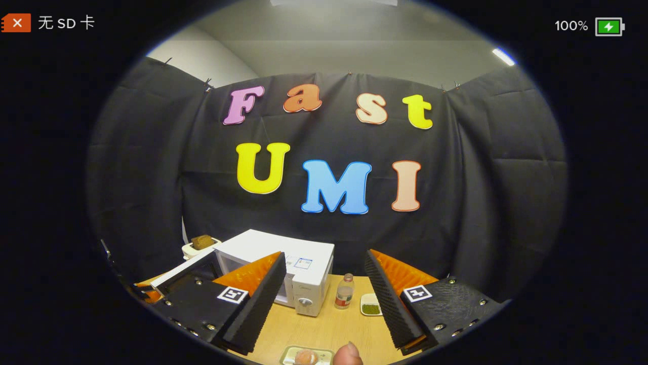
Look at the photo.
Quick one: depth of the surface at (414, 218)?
approx. 0.686 meters
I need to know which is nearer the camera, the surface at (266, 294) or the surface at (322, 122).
the surface at (266, 294)
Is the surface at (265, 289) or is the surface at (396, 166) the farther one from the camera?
the surface at (396, 166)
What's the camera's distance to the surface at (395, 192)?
approx. 0.701 meters
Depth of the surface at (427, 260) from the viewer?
approx. 0.660 meters
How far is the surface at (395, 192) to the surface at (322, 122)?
approx. 0.520 meters
